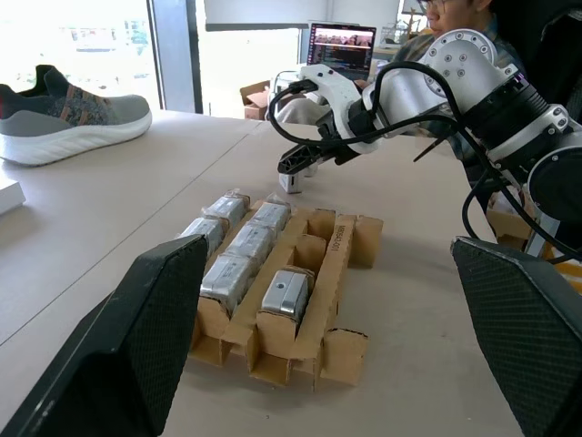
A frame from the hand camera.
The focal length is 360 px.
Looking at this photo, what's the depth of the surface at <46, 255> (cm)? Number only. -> 34.1
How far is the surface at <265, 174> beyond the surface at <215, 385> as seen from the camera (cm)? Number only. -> 29.0
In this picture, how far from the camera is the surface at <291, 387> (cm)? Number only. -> 23.2
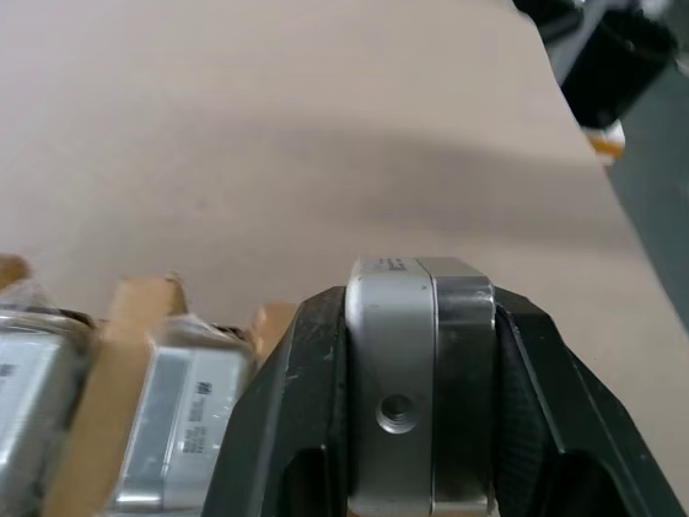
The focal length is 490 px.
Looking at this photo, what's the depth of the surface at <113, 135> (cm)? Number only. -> 24.0
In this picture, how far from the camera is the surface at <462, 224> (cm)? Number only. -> 24.3
